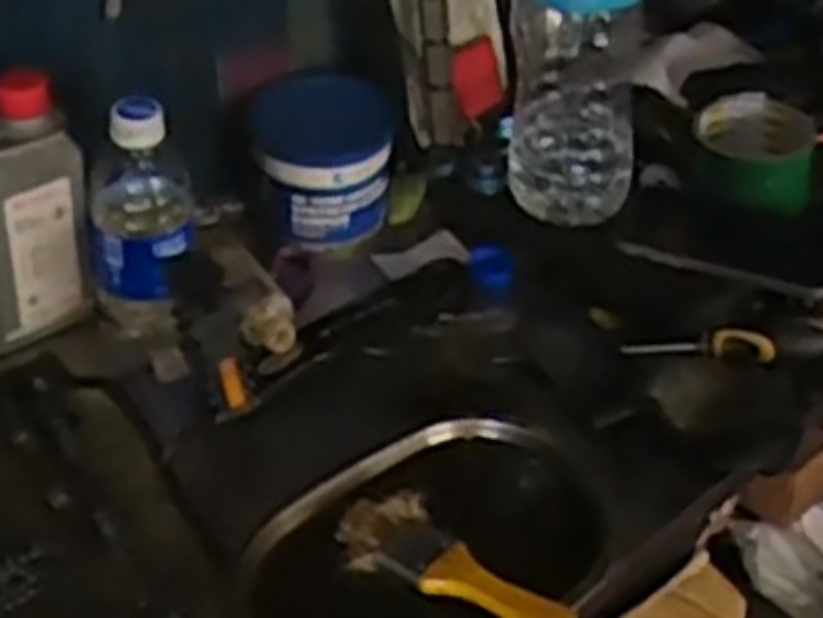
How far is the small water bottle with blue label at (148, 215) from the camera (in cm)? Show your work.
Opposite edges: (142, 95), (142, 334)
Real size ~ 15.2 cm
Apparent size = 334 - 95 = 239 px
Focal length ~ 1250 px
Depth = focal length * real size / apparent size = 1250 * 15.2 / 239 = 79.5 cm
